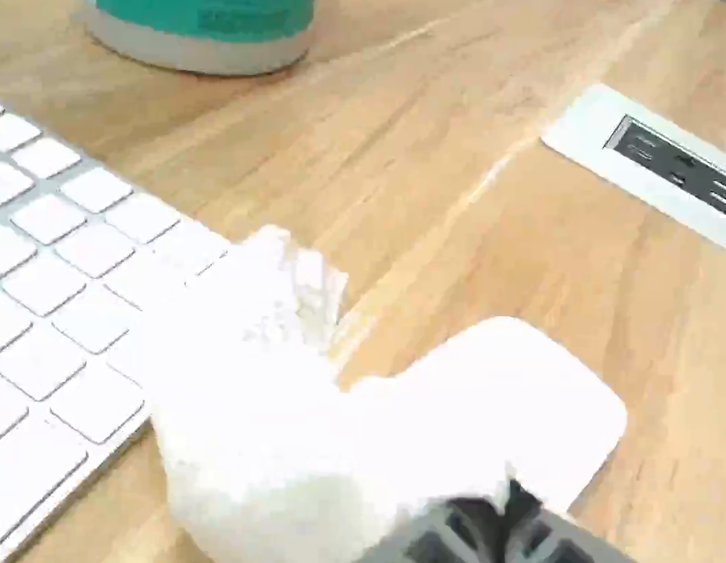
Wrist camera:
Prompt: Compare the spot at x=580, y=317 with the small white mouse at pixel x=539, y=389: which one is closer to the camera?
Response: The small white mouse at pixel x=539, y=389

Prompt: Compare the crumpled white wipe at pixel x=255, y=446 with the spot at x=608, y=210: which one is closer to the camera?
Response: The crumpled white wipe at pixel x=255, y=446

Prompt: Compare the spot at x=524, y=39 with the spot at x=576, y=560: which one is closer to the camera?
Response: The spot at x=576, y=560

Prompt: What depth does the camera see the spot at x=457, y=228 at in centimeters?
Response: 26.7 centimeters

